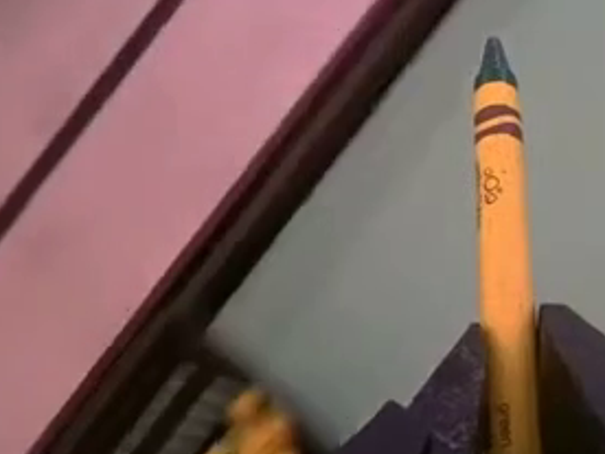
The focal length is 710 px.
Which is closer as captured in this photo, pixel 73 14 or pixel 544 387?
pixel 544 387

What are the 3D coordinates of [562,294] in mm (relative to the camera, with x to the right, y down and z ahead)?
(82, 22, 215)

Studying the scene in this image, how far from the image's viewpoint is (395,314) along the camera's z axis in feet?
0.793

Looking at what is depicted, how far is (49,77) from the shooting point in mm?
1695

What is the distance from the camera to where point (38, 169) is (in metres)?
1.605

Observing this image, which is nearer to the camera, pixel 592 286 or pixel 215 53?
pixel 592 286

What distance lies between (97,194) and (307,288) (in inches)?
51.14

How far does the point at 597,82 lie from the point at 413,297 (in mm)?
98

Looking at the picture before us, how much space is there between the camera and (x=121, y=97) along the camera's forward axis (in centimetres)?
156.5

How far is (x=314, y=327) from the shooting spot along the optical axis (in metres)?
0.255

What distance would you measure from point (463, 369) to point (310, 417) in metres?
0.172

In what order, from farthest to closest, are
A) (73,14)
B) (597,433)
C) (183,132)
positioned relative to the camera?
(73,14) > (183,132) > (597,433)

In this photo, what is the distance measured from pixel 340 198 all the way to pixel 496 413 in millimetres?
186

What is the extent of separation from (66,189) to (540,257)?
1.428 metres

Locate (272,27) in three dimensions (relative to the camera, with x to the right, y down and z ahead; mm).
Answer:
(-54, -399, 1442)

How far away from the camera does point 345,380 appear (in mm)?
243

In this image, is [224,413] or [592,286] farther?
[224,413]

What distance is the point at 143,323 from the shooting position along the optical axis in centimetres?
27.5

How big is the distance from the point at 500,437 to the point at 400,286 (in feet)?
0.521

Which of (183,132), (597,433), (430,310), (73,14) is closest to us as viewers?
(597,433)

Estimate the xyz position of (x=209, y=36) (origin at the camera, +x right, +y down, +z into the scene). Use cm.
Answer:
(-18.6, -39.5, 151.2)

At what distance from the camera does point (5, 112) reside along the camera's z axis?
1.728 meters

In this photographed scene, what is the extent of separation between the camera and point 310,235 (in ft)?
0.886
